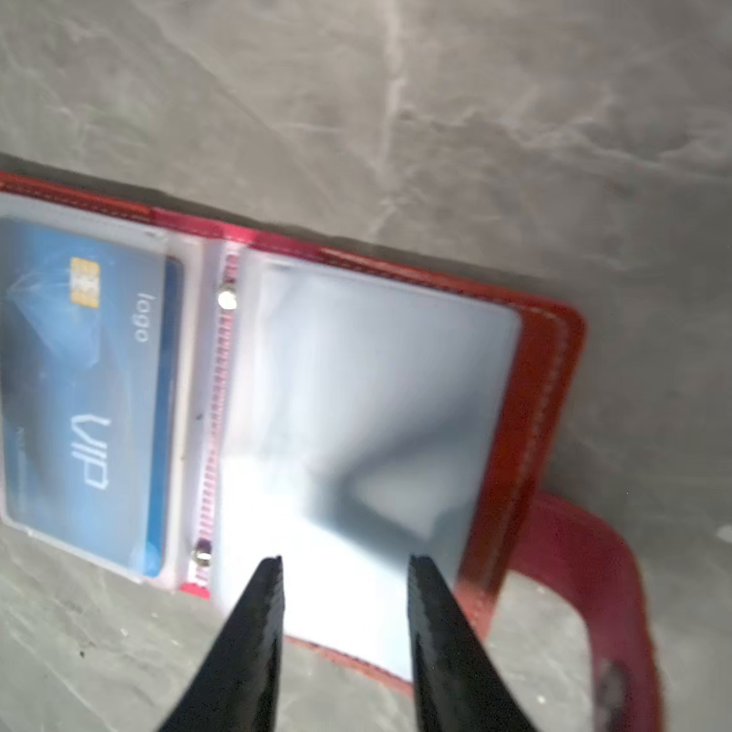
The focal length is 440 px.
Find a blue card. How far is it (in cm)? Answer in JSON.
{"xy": [87, 297], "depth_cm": 11.2}
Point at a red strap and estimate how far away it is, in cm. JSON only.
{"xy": [574, 555], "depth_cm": 9.9}
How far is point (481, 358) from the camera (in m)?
0.094
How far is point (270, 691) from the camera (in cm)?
8.3
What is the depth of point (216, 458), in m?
0.117
